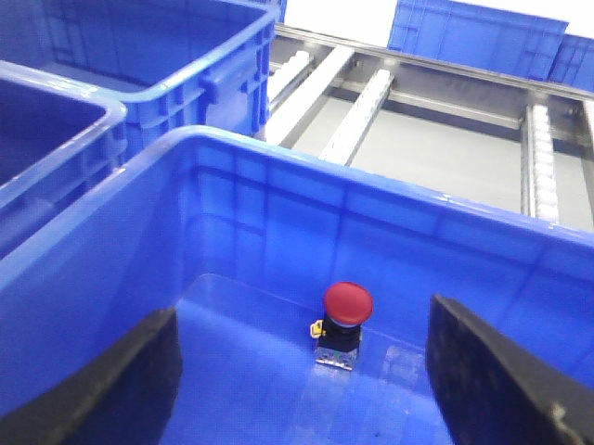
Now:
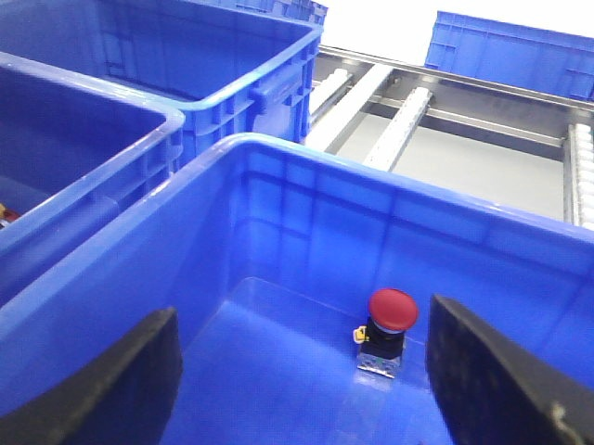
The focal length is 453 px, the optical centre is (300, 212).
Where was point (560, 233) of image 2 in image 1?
[508, 223]
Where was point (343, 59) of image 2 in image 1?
[304, 42]
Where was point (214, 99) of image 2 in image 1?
[161, 89]
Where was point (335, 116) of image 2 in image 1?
[296, 101]
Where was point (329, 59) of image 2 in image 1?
[290, 42]
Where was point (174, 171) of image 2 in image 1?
[119, 167]
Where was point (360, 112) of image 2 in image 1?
[322, 96]
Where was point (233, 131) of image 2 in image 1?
[183, 122]
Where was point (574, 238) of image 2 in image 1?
[522, 228]
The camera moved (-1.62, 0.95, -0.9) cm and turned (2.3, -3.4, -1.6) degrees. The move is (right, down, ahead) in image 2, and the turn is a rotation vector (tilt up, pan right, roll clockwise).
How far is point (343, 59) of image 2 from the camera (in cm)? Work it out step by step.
Match in image 1: (304, 42)
Lens distortion: small
Corrected for the turn = (304, 42) rotated by (-2.3, 3.4, 1.6) degrees = (335, 63)
Shift in x = 335 - 343 = -8 px, too small to triangulate
Estimated depth ~ 93.9 cm
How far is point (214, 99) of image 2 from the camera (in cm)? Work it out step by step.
Match in image 1: (161, 89)
Lens distortion: small
Corrected for the turn = (161, 89) rotated by (-2.3, 3.4, 1.6) degrees = (194, 107)
Shift in x = 194 - 214 = -20 px
Pixels from centre = 194 - 300 = -106 px
Depth = (focal length * move right - pixels from centre * move ahead) / shift = (453 * (-1.62) - (-106) * (-0.9)) / (-20) = (-733.86 - 95.4) / (-20) = -829.26 / (-20) = 41.5 cm
